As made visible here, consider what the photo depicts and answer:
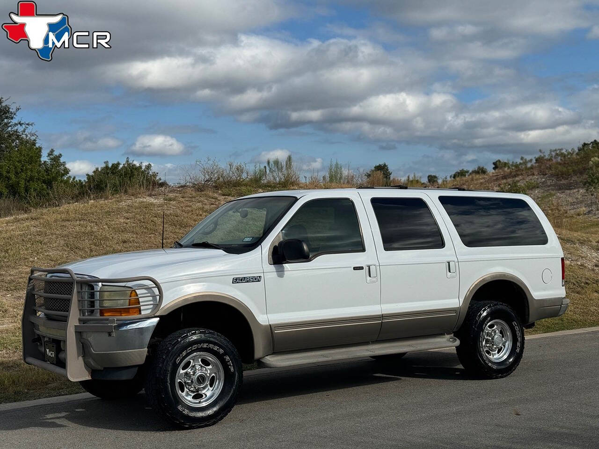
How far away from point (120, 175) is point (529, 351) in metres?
15.5

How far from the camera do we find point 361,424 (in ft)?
20.6

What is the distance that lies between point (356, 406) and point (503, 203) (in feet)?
10.9

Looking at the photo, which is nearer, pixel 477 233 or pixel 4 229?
pixel 477 233

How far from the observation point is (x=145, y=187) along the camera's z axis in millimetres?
21531

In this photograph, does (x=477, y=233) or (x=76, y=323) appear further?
(x=477, y=233)

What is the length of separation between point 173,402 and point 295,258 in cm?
175

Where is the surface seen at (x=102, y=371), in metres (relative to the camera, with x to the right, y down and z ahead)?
(-1.69, 1.26, 6.12)

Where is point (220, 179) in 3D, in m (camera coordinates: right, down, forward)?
(-2.45, -1.40, 22.16)

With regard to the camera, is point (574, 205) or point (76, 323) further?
point (574, 205)

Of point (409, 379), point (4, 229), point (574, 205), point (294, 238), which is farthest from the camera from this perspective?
point (574, 205)

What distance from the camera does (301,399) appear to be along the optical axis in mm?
7395

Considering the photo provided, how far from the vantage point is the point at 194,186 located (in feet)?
72.1

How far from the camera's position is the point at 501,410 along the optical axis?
22.0 ft

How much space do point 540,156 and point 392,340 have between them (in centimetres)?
3377

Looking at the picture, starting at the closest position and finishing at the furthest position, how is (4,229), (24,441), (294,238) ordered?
(24,441), (294,238), (4,229)

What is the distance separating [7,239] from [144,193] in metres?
4.92

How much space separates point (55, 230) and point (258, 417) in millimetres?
12404

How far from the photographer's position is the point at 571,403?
6.87 meters

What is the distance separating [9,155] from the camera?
108 ft

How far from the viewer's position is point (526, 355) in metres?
9.57

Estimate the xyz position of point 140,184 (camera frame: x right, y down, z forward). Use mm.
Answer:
(-4826, -1198, 21641)

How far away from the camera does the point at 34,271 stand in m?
7.00
